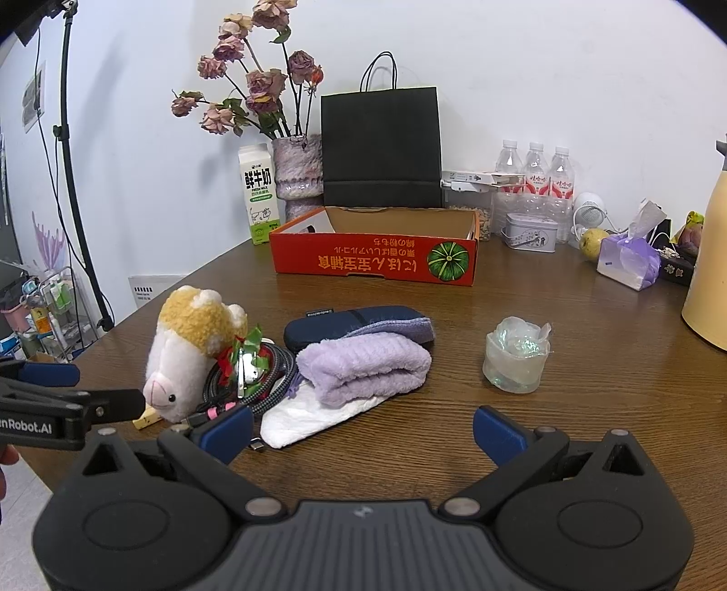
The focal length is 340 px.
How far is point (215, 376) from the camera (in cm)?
27.6
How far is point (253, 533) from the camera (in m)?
0.047
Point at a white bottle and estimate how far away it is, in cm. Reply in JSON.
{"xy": [536, 169], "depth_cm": 62.5}
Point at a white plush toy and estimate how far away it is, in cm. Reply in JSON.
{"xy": [195, 327], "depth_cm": 25.2}
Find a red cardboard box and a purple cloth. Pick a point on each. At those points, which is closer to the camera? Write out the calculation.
Red cardboard box: at (392, 242), depth ~ 46.8 cm
Purple cloth: at (382, 364), depth ~ 25.0 cm
Depths: 25.0 < 46.8
Closer: purple cloth
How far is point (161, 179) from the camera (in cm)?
91.0
